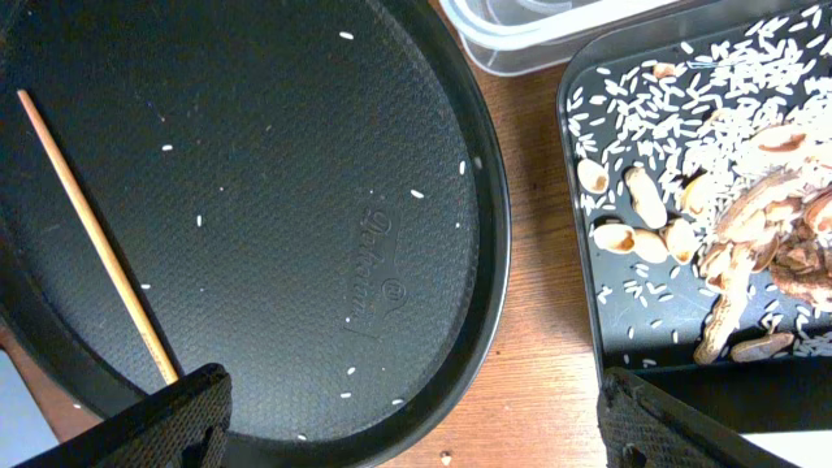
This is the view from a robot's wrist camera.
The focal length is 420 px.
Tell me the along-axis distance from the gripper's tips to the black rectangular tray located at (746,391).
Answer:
Looks like 3.4 inches.
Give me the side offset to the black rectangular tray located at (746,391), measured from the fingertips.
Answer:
Should be 6.6 inches right.
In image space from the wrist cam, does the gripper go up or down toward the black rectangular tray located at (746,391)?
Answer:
Move the hand down.
